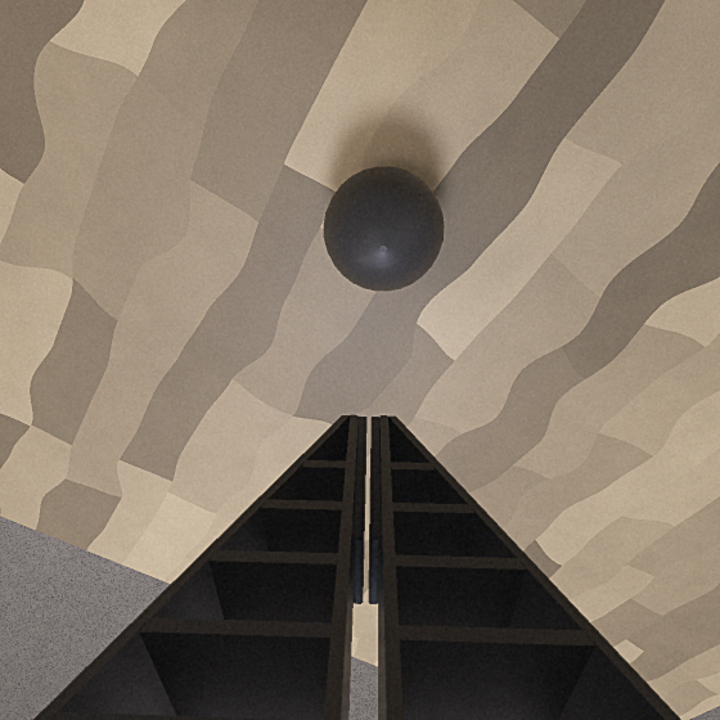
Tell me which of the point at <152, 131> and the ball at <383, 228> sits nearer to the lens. That would be the ball at <383, 228>.
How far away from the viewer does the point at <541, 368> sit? 25.1 cm or so.
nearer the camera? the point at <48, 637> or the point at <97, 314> That's the point at <97, 314>.
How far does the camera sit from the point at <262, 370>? The depth is 25.9 cm.
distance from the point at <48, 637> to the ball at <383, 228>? My estimate is 242.1 cm.
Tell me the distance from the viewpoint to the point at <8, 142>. 20.6 cm from the camera.
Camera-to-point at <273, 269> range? The camera is 23.0 cm from the point at <273, 269>.
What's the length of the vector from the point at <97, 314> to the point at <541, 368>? Estimated: 23.3 cm.
